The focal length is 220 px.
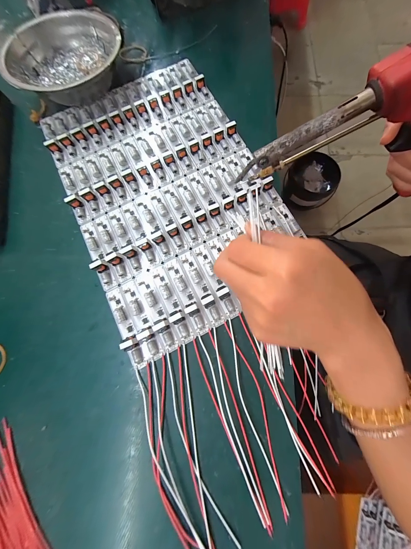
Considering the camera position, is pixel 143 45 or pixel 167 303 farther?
pixel 143 45

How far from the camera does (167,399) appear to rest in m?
0.197

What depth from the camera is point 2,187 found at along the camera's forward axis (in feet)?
0.782

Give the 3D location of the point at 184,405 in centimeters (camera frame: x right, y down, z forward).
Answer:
(-1.6, 10.6, 19.3)

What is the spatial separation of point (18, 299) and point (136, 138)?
0.201m

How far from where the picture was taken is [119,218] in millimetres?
223

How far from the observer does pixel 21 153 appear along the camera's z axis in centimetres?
25.2

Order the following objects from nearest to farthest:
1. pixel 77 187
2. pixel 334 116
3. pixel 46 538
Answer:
1. pixel 334 116
2. pixel 46 538
3. pixel 77 187

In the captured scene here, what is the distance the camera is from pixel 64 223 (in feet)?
0.755

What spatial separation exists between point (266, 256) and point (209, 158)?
0.150 m

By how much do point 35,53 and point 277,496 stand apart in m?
0.508

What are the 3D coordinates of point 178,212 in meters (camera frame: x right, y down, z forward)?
(-0.026, -0.064, 0.217)

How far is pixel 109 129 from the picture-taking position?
0.788ft

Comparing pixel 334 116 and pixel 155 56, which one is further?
pixel 155 56

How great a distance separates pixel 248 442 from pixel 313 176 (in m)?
0.961

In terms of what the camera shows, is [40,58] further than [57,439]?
Yes

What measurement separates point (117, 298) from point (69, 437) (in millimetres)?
111

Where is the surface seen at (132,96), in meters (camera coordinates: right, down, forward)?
(-0.085, -0.210, 0.242)

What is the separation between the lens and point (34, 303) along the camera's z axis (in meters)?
0.215

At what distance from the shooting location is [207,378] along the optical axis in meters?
0.191

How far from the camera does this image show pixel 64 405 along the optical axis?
0.199 metres

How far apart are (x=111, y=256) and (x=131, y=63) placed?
26.5 centimetres

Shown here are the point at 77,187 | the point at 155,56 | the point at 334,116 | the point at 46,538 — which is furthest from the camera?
the point at 155,56
